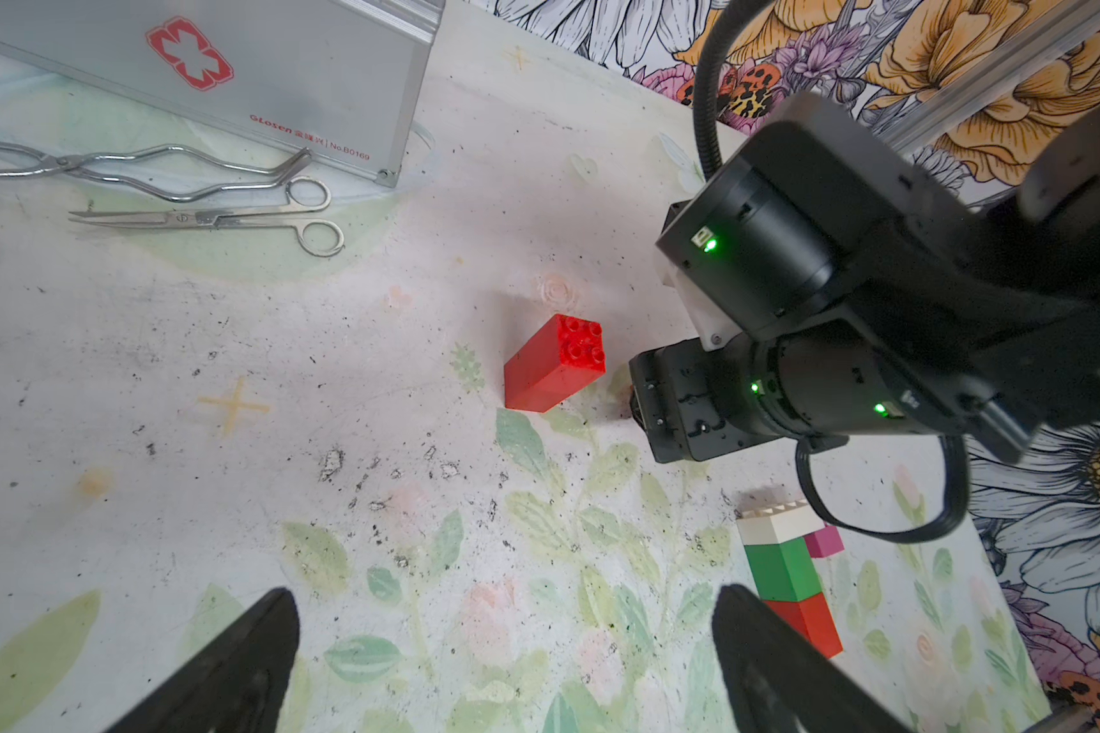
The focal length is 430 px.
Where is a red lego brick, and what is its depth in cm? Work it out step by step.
Position in the image: (556, 362)
Endpoints: (533, 336), (572, 394)
Size in pixels = √((572 − 533)² + (394 − 336)²) = 70 px
Actual size ≈ 4.2 cm
Distance from the camera = focal length × actual size / size in pixels = 430 × 4.2 / 70 = 25.8 cm
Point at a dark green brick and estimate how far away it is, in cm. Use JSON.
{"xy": [782, 567], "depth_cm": 32.6}
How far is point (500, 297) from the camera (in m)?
0.339
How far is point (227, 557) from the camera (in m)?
0.211
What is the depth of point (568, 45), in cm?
53.9
